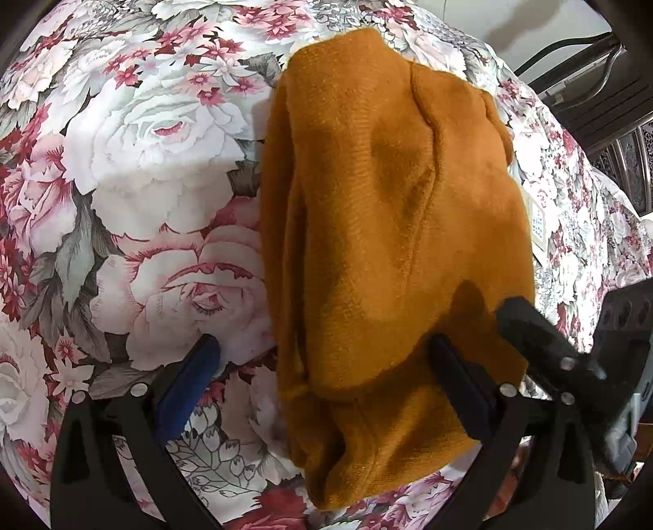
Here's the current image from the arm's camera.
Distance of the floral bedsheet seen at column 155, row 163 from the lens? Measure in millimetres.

The depth is 88 millimetres.

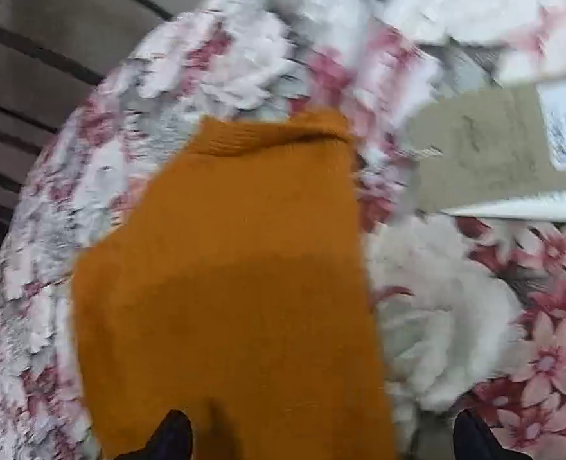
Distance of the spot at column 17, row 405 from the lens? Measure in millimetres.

The depth is 359 millimetres.

